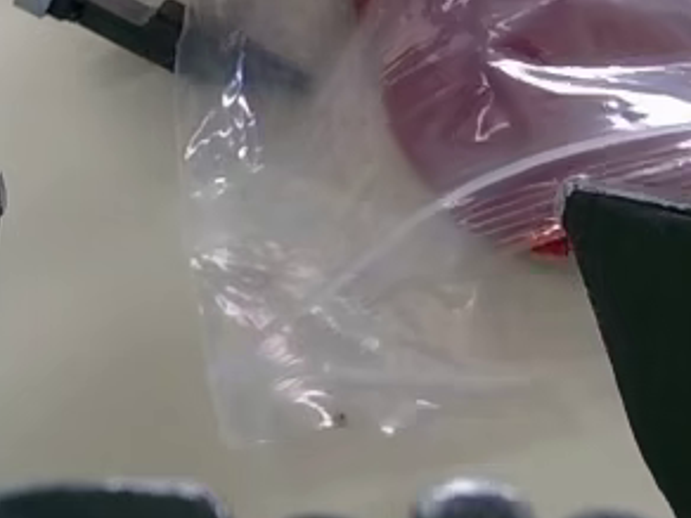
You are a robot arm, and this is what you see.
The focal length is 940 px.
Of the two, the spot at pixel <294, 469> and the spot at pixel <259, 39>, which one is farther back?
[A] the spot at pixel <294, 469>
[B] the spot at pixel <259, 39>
B
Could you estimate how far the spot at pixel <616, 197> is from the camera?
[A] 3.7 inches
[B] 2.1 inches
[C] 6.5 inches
A
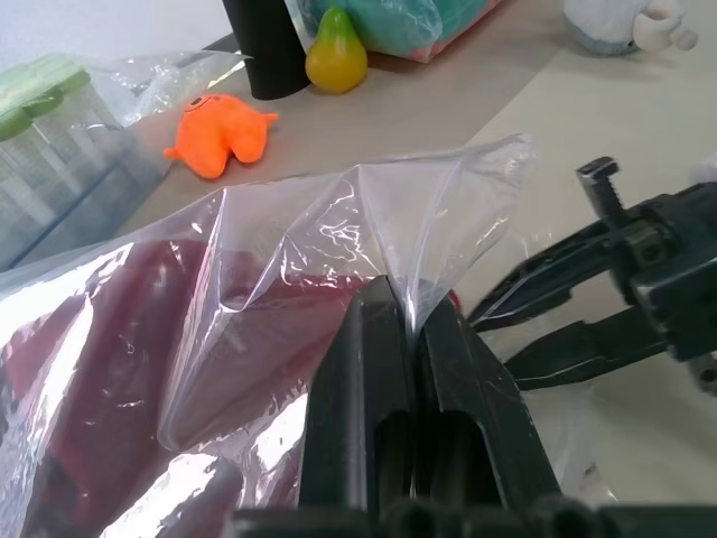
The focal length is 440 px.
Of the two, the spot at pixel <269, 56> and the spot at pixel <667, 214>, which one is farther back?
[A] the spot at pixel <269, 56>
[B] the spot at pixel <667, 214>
A
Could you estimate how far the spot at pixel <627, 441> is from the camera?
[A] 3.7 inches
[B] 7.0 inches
B
